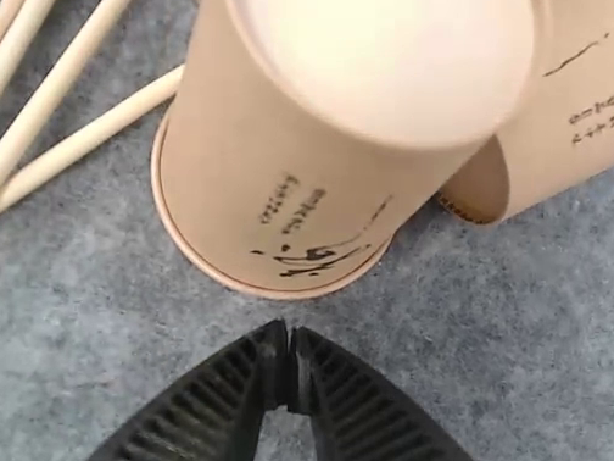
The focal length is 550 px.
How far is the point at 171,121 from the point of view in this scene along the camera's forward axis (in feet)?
0.426

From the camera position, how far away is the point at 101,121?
0.153 metres

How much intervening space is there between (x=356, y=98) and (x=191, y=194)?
5.5 cm

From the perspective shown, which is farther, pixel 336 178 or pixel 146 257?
pixel 146 257

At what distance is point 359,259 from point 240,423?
0.060 meters

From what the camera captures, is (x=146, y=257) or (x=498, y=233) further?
(x=498, y=233)

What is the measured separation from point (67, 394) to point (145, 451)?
5.8 centimetres

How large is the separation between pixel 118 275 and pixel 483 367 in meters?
0.109

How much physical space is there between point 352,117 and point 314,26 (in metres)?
0.014

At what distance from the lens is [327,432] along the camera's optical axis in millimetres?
95

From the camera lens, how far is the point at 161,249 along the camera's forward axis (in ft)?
0.496

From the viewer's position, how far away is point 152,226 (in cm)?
15.3

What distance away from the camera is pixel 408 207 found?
0.110 metres

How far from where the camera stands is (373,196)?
9.7 cm

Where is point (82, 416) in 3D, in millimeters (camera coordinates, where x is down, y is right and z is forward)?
(46, -55, 136)

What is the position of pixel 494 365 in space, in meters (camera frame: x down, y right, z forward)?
(0.041, 0.057, 0.165)

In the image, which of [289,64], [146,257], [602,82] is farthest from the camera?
[146,257]

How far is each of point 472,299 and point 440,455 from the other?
8.8 centimetres

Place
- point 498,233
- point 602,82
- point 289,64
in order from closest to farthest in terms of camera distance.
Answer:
point 289,64 < point 602,82 < point 498,233

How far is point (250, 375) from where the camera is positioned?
111 millimetres

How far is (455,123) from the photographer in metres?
0.084

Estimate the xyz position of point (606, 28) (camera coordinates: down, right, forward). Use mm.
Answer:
(-46, 69, 126)

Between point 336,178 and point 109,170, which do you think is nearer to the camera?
point 336,178
